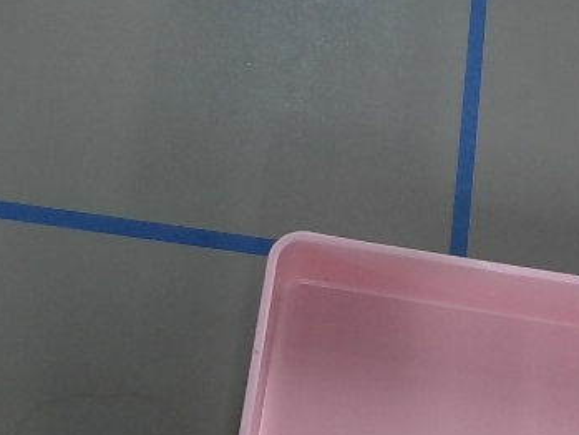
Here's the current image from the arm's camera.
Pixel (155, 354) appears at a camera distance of 43 centimetres.
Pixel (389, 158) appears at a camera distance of 46 centimetres.
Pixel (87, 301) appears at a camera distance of 43 centimetres.
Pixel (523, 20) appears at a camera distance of 48 centimetres.
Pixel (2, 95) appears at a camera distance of 45 centimetres.
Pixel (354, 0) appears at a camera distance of 48 centimetres.
